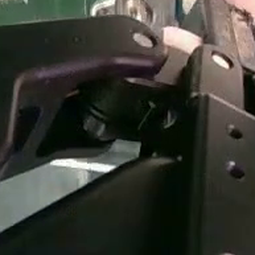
Give the depth of the spot at pixel x=249, y=41 relative to the camera.
(1) 8.7 cm
(2) 5.4 cm
(3) 3.4 cm
(4) 14.0 cm
4

Give the depth of the spot at pixel x=45, y=250 relative to the camera.
(1) 6.8 cm
(2) 14.8 cm
1

Give the depth of the spot at pixel x=60, y=114 relative to the camera.
(1) 10.8 cm
(2) 17.4 cm
1

Give the depth of the spot at pixel x=123, y=50 relative to the camera.
(1) 17.3 cm
(2) 10.4 cm
(3) 6.3 cm
2

Give the depth of the spot at pixel x=33, y=101 relative to the camera.
(1) 14.8 cm
(2) 9.1 cm
(3) 5.6 cm
(4) 3.5 cm
2

Give the depth of the spot at pixel x=212, y=230 relative to the camera.
(1) 22.8 cm
(2) 6.9 cm
(3) 41.4 cm
(4) 12.6 cm
2

What is the direct line distance between the spot at pixel x=45, y=250 and the spot at pixel x=212, y=230?
2.1 cm.

